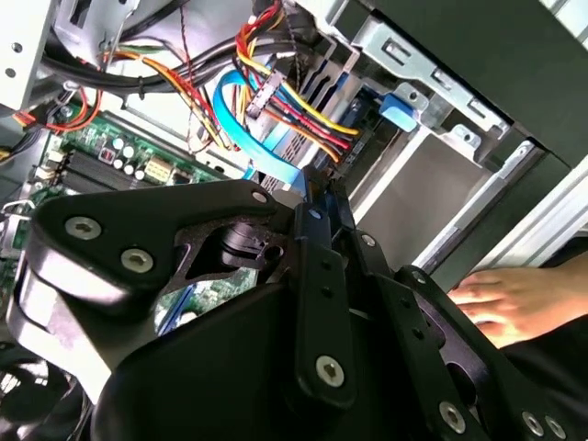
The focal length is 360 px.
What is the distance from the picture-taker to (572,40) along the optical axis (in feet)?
0.46

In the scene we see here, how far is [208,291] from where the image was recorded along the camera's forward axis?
377 mm

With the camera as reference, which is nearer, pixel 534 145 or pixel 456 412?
pixel 456 412

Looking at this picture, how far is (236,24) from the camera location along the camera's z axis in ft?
0.89

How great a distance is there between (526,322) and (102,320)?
18.19 inches

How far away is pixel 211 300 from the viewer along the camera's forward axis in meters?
0.38

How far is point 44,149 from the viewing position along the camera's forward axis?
288 mm

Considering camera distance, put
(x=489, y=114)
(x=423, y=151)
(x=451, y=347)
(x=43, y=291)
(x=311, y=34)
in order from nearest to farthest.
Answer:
(x=43, y=291)
(x=451, y=347)
(x=489, y=114)
(x=311, y=34)
(x=423, y=151)

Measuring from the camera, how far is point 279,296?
88mm

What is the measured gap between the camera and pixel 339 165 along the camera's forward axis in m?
0.17

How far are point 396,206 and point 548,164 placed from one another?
111 millimetres

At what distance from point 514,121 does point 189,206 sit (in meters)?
0.14

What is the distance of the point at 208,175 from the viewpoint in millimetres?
315

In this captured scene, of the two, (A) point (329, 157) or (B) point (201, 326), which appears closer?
(B) point (201, 326)

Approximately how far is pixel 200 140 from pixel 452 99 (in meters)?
0.20

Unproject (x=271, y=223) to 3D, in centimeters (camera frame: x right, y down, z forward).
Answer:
(-0.7, 0.2, 11.5)

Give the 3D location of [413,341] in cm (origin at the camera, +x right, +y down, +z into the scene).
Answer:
(2.8, 2.8, 8.2)

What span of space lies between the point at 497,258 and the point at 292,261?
15.93 inches

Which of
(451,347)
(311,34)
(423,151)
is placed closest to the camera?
(451,347)

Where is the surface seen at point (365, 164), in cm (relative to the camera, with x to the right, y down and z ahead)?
(3.5, -2.6, 17.7)

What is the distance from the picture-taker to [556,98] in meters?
0.15

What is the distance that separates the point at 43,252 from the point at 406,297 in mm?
84

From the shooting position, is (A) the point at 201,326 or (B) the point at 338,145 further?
(B) the point at 338,145
